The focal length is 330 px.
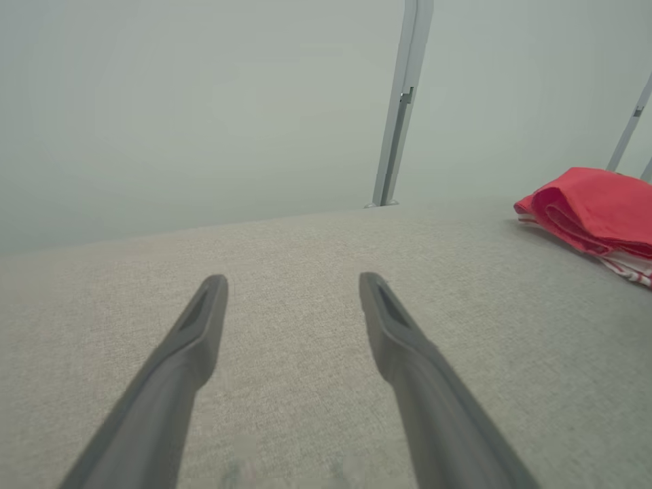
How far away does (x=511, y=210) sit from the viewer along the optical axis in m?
0.499

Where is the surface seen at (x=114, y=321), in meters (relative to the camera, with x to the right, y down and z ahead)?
(-0.142, 0.052, 0.210)

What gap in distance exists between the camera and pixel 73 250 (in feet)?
0.989

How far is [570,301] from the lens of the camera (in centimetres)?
28.7

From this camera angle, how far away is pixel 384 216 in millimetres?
433

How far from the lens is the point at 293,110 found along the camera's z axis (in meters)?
0.648

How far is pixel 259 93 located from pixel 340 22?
7.69 inches

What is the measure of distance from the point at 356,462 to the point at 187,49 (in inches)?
23.88

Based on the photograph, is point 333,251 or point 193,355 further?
point 333,251

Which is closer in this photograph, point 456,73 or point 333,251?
point 333,251

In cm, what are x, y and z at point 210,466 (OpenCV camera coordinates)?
(-5.1, 10.0, 14.0)

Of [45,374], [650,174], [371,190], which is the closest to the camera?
[45,374]

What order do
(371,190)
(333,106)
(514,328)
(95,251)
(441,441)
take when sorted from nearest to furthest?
(441,441)
(514,328)
(95,251)
(333,106)
(371,190)

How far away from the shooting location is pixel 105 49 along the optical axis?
47.6cm

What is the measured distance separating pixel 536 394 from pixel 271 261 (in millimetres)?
211

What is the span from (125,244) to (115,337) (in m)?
0.148

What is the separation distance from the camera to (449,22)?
0.713 meters

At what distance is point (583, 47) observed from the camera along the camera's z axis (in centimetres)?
89.7

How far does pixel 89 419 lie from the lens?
15.0 cm

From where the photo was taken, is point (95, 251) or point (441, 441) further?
point (95, 251)

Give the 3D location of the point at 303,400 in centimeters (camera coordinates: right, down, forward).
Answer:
(-1.2, 8.4, 17.5)

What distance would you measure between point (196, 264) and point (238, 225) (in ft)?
0.350

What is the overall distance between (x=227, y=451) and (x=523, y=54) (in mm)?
1012
